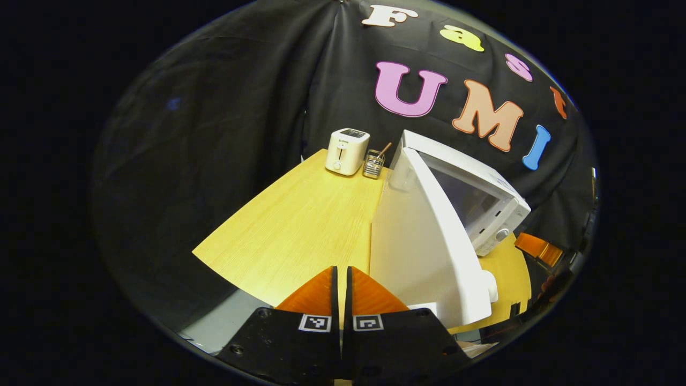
Length of the straight line joining point (263, 84) and point (245, 146) in centimetres? Return JSON. Answer: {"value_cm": 26.3}
Distance from point (366, 113) to point (377, 69) in centimetres? Return JSON. Answer: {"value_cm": 27.7}
Which one is closer up, point (366, 113) or point (245, 146)? Return JSON. Answer: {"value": "point (245, 146)"}
Estimate how far from the lens point (377, 69) is. In centimetres, please. Return JSON. Answer: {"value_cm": 58.0}
I'm wondering how far point (413, 151) is from point (488, 167). In centimetres, please. Return JSON. Answer: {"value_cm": 38.5}
